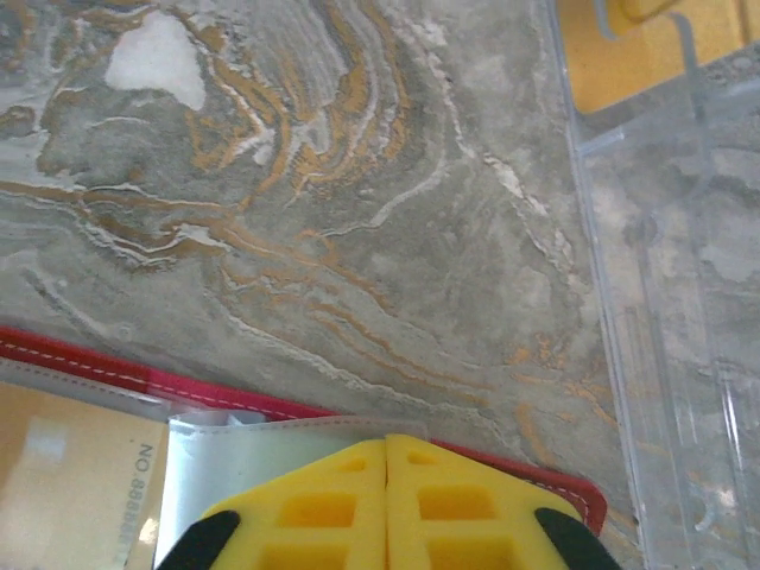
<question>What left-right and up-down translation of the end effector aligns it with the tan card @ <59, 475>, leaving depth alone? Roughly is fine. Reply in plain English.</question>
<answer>Adjust 7 centimeters left and 0 centimeters down.</answer>
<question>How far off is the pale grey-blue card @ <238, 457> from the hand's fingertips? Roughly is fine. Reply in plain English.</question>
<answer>About 3 centimeters.</answer>
